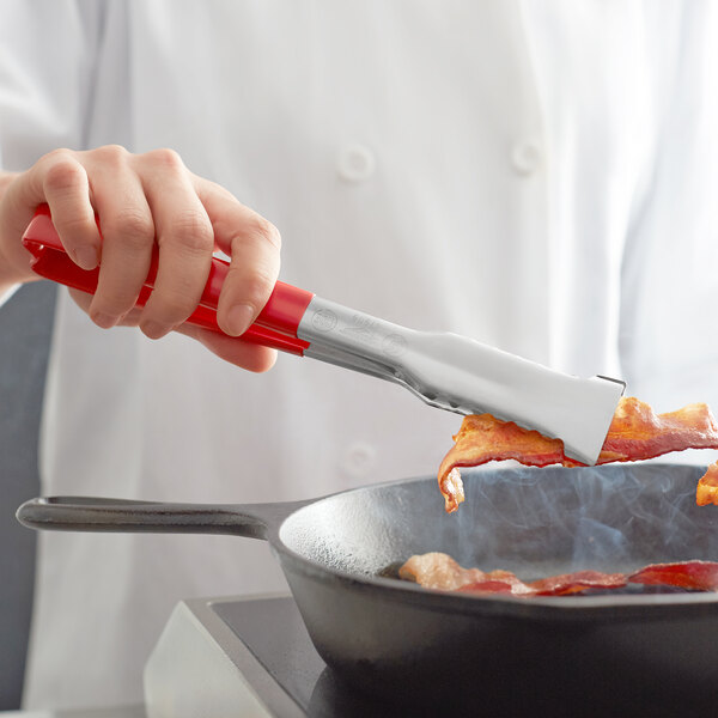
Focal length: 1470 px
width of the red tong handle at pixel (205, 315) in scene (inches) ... 1.1
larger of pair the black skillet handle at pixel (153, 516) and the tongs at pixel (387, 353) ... tongs
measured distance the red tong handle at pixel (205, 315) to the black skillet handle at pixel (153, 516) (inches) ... 3.7
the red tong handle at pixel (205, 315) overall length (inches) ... 4.8
